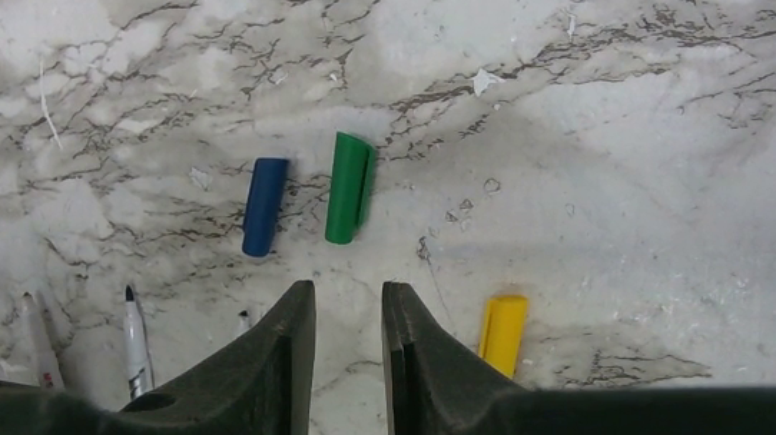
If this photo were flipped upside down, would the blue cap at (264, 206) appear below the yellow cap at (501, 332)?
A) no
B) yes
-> B)
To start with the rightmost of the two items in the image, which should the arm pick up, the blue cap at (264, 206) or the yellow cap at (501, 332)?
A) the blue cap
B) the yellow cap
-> B)
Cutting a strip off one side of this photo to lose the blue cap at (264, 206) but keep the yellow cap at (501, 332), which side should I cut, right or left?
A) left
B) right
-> A)
